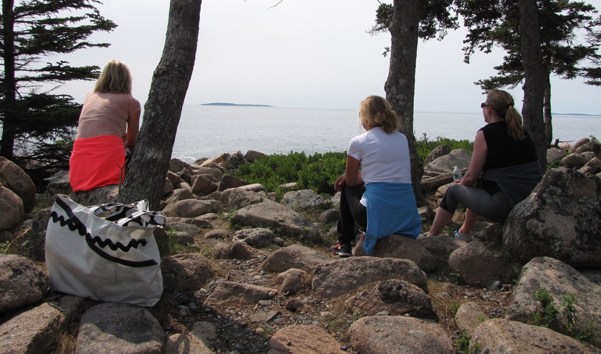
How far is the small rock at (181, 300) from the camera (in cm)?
368.6
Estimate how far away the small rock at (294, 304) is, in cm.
366.2
